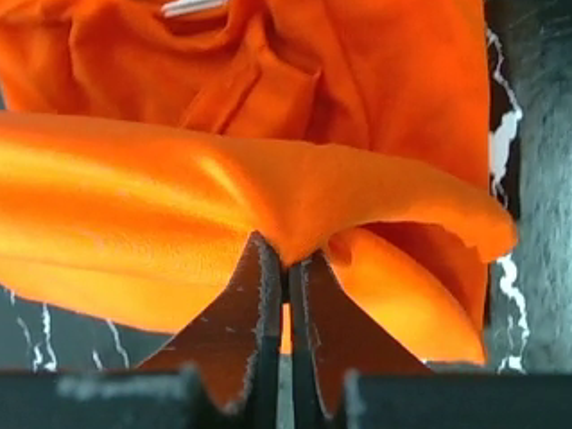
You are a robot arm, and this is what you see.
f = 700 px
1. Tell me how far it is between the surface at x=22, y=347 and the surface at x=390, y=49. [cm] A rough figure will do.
Best guess: 32cm.
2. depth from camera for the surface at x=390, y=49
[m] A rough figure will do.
It's about 0.26m away.
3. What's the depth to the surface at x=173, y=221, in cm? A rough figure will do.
It's 17cm away.
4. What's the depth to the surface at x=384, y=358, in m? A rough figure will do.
Estimated at 0.08m.
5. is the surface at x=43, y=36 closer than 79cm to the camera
yes
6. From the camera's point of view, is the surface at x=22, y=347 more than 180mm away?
yes
